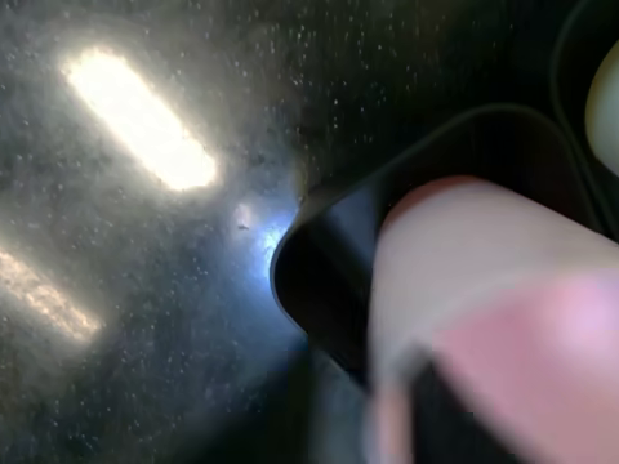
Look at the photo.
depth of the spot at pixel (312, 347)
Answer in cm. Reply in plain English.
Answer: The z-distance from the camera to the spot at pixel (312, 347) is 18.0 cm.
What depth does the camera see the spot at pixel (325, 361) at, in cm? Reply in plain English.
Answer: The spot at pixel (325, 361) is at a depth of 18.3 cm.
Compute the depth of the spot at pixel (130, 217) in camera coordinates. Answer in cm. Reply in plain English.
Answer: The spot at pixel (130, 217) is at a depth of 15.4 cm.
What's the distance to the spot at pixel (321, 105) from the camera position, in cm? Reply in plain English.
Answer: The range from the camera to the spot at pixel (321, 105) is 14.2 cm.
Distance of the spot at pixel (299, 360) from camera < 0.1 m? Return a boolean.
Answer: False
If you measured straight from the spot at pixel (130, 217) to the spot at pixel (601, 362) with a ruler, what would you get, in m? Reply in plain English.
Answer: The spot at pixel (601, 362) lies at a distance from the spot at pixel (130, 217) of about 0.148 m.
